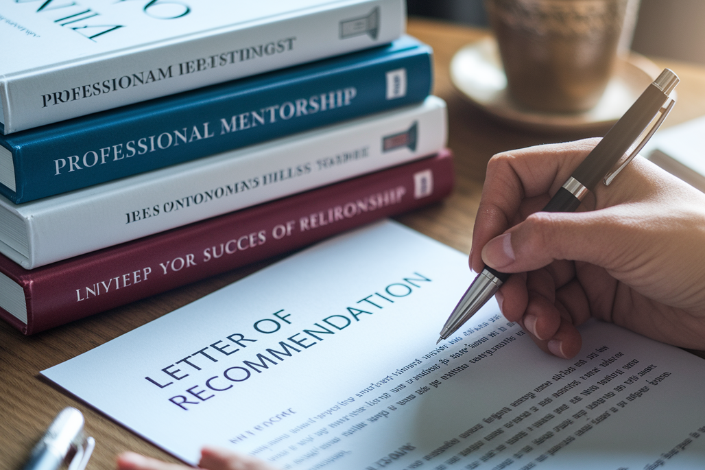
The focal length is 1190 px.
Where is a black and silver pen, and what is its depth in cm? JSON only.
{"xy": [584, 182], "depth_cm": 48.0}
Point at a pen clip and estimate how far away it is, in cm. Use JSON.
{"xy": [641, 139], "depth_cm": 48.5}
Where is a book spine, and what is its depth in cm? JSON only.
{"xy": [214, 123], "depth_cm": 50.2}
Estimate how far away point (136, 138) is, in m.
0.48
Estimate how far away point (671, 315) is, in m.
0.48
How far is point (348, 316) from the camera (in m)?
0.49
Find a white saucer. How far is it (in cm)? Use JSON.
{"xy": [498, 103], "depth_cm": 65.2}
